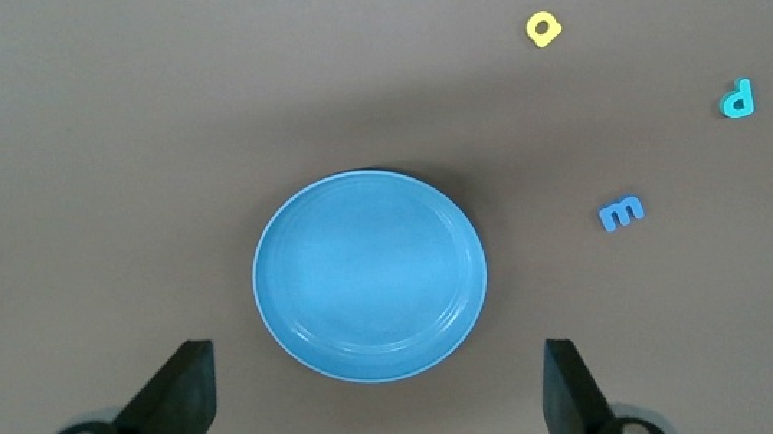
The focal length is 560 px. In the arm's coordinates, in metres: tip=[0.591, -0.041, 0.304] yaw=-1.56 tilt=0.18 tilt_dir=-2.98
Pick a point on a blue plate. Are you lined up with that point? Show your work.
Blue plate: pixel (369, 278)
Going straight down, the gripper lands at: (393, 118)
Gap right in the image ≈ -0.026 m
Gap up in the image ≈ -0.141 m
Image right, in the arm's axes = (cos(yaw), sin(yaw)) = (cos(-1.56), sin(-1.56)) = (0.011, -1.000)
Image up, in the arm's axes = (-sin(yaw), cos(yaw)) = (1.000, 0.011)
Move = gap right × image right + gap up × image up = -0.026 × (0.011, -1.000) + (-0.141) × (1.000, 0.011) = (-0.141, 0.024) m
Target = tip + move = (0.591, -0.041) + (-0.141, 0.024) = (0.450, -0.017) m
Distance to move = √((-0.141)² + 0.024²) = 0.143 m
Lined up (within 0.02 m)? 0.143 ≥ 0.02, so no
